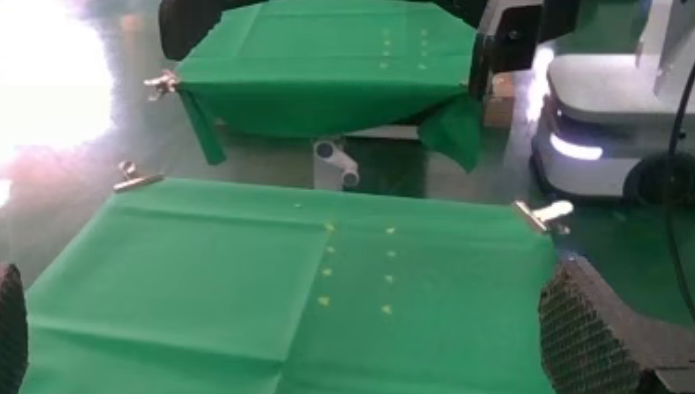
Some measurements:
pixel [584, 129] to pixel [417, 287] straight line (mm): 1363
sensor-to-pixel [584, 129] distance (mm): 2143
pixel [103, 240] distance from pixel [497, 324] (mm): 453
pixel [103, 240] depth estimate (mm): 928
dist pixel [225, 302] to pixel [73, 283] (mm): 171
